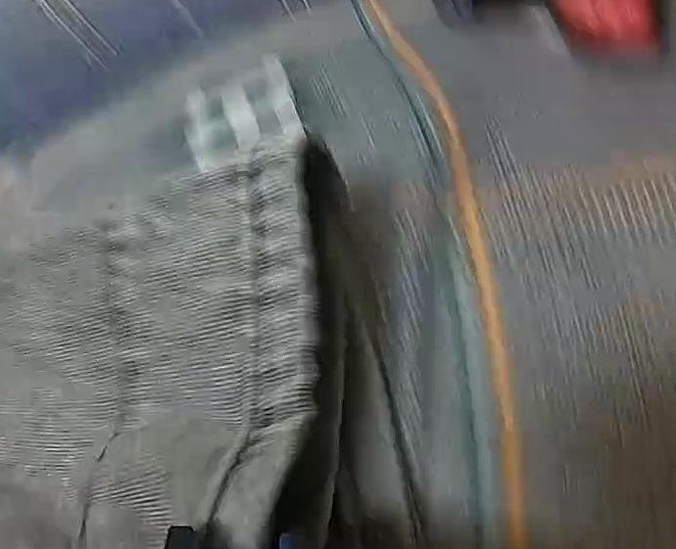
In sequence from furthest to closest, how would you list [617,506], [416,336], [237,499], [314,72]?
1. [314,72]
2. [416,336]
3. [617,506]
4. [237,499]

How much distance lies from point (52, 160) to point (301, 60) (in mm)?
214

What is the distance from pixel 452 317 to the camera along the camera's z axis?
23.0 centimetres

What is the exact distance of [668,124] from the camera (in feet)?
0.860

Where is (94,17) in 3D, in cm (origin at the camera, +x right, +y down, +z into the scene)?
(-19.9, -23.4, 46.2)

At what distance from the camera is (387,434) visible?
0.672ft

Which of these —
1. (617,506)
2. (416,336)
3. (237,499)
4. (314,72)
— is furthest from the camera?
(314,72)

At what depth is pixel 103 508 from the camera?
0.133 metres

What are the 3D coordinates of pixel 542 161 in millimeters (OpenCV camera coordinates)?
(96, -54, 267)

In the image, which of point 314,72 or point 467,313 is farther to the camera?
point 314,72

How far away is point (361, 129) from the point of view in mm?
317

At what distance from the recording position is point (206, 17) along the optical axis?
480 mm

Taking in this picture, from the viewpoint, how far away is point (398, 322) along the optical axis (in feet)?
0.767

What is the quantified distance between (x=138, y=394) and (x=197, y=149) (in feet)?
0.781

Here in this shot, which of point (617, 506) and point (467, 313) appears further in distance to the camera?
point (467, 313)

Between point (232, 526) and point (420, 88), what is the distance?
0.269 metres

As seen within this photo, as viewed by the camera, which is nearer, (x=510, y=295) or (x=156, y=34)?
(x=510, y=295)

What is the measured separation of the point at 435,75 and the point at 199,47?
254 millimetres

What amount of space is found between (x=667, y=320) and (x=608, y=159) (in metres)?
0.087

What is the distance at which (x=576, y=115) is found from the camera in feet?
0.918

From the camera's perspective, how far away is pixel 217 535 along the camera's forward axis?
123 millimetres

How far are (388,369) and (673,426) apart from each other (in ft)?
0.357

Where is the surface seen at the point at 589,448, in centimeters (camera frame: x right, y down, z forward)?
(8.8, 5.5, 18.7)
